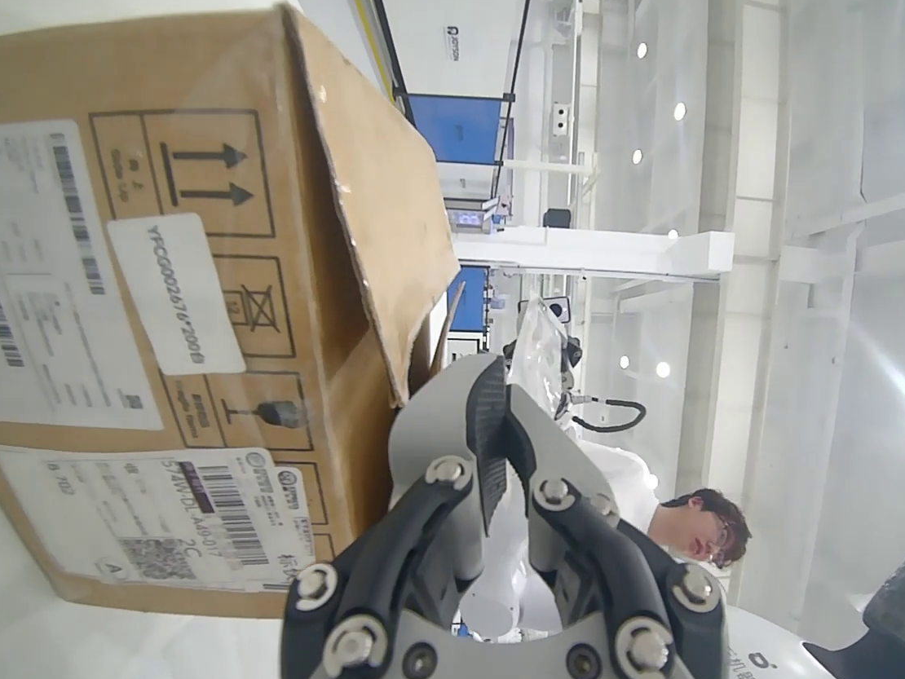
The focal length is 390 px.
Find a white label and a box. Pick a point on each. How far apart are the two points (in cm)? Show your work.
White label: at (164, 257), depth ≈ 11.1 cm
Box: at (211, 249), depth ≈ 11.1 cm
Gap in the image plane ≈ 1.5 cm
Depth gap = 11.1 − 11.1 = 0.0 cm
Total distance = √(gap in the image plane² + depth gap²) = √(1.5² + 0.0²) = 1.5 cm
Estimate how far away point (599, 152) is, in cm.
598.8
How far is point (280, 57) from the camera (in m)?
0.092
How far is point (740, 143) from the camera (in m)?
4.374
